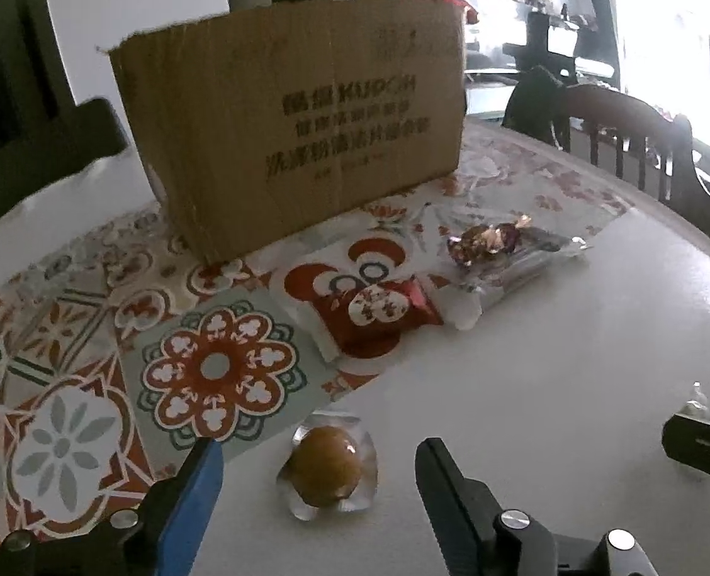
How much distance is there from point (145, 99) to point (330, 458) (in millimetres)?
188

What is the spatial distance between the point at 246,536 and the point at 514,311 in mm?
162

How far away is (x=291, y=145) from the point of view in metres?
0.214

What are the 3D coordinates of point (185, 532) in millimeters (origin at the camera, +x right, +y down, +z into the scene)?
(-38, 55, 69)

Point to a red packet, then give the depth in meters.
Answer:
[374, 312], 0.167 meters

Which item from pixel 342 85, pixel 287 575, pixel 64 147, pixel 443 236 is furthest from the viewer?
pixel 64 147

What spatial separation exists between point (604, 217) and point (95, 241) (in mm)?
434

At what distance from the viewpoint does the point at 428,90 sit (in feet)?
0.824

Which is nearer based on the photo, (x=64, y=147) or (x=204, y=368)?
(x=204, y=368)

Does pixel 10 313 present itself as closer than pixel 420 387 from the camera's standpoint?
No

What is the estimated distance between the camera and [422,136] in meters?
0.274

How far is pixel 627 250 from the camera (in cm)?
23.7

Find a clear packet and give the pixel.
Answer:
(531,261)

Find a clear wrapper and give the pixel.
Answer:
[330, 473]

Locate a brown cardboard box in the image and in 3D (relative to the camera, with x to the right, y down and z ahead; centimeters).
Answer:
(298,126), at (-3.0, -9.4, 20.9)

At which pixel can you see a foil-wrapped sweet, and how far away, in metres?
(487, 241), 0.213 metres

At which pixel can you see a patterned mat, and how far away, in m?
(72, 359), 0.177 m

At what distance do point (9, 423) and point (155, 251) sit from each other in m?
0.158

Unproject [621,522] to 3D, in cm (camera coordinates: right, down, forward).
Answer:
(10.7, 8.3, 10.2)

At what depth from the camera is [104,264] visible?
25.2 cm

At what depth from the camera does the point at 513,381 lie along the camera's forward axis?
0.157 meters

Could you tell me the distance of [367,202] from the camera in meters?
0.279

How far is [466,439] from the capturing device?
5.40 inches
